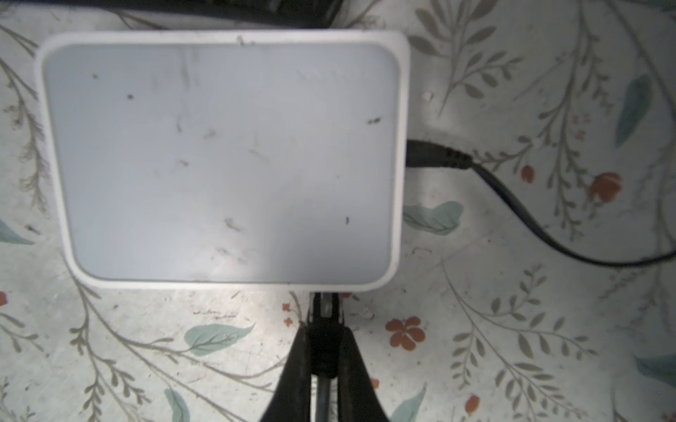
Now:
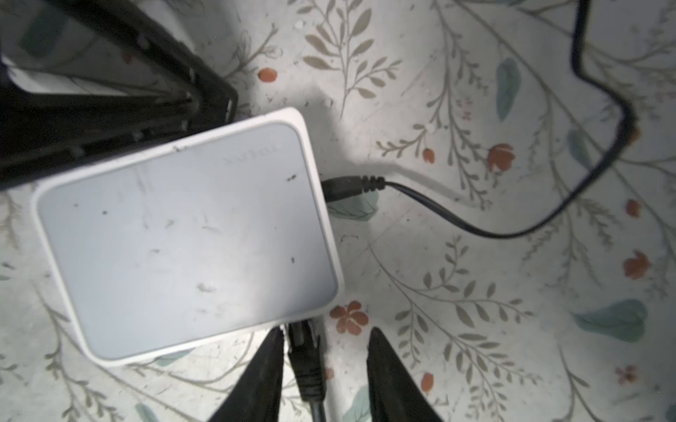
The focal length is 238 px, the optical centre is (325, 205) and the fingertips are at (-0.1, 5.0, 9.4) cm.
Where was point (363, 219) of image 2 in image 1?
[440, 233]
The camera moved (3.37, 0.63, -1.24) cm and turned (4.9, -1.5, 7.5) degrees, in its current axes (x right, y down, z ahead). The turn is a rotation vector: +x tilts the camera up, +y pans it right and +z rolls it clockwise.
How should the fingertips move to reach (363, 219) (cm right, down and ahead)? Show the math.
Match in image 1: (440, 233)
Lens distortion: small
With the camera's turn undone = (440, 233) rotated by (-4.9, 1.5, -7.5) degrees = (453, 238)
Shift in x = 453 − 363 = 90 px
Pixels from centre = 453 − 325 = 128 px
Depth = (focal length × move right − pixels from centre × move ahead) ÷ shift = (238 × 3.37 − 128 × (-1.24)) ÷ 90 = (802.06 − (-158.72)) ÷ 90 = 960.78 ÷ 90 = 10.7 cm
Right of the camera = (x − centre x) × depth ÷ focal length = (363 − 325) × 10.7 ÷ 238 = 1.7 cm
Down from the camera = (y − centre y) × depth ÷ focal length = (219 − 205) × 10.7 ÷ 238 = 0.6 cm
From the fingertips = (right, down, depth) − fingertips = (1.7, 0.6, 10.7) − (-0.1, 5.0, 9.4) = (1.8, -4.4, 1.3) cm
Between the fingers? no
